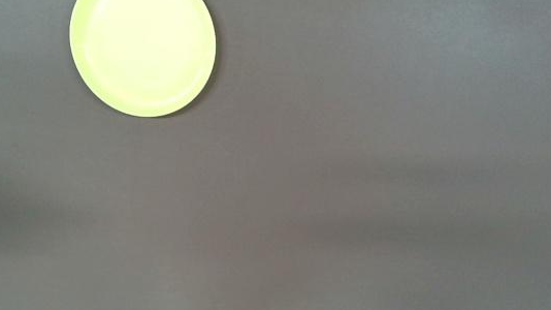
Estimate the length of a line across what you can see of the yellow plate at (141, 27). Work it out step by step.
Actual span ≈ 18.7 cm
Edge pixels: (70, 39), (215, 39)
Span in the image = 215 - 70 = 145 px
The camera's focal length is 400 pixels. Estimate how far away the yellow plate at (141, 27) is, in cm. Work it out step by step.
Depth = focal length × actual span / span in the image = 400 × 18.7 / 145 = 51.6 cm
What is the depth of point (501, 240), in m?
0.618
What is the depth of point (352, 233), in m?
0.612
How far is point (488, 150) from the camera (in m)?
0.572
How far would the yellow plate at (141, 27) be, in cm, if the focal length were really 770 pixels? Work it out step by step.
Depth = focal length × actual span / span in the image = 770 × 18.7 / 145 = 99.3 cm
